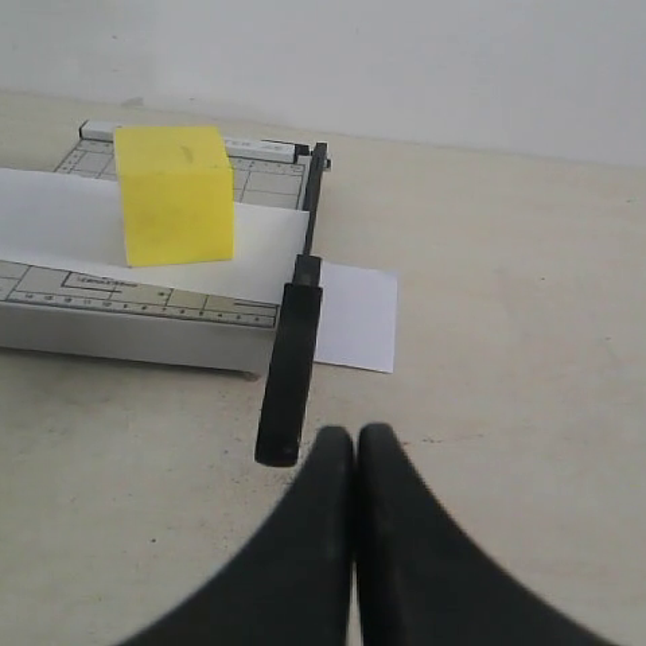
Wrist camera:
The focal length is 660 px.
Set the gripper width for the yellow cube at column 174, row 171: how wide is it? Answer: 5.6cm.
